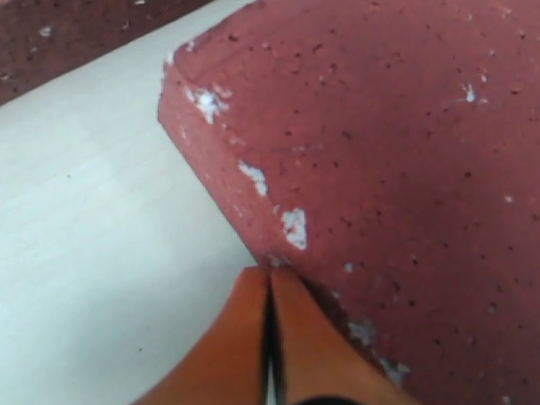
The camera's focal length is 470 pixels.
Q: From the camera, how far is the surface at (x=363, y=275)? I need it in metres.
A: Close to 0.106 metres.
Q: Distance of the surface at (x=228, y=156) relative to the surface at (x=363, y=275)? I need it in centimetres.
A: 4.1 centimetres or so.
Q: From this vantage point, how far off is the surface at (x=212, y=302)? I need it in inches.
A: Estimated at 5.8 inches.
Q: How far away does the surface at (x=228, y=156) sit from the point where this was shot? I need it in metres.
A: 0.110 metres, roughly.
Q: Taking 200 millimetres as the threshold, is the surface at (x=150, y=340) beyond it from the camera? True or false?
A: false
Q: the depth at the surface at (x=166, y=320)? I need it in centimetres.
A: Estimated at 14.3 centimetres.
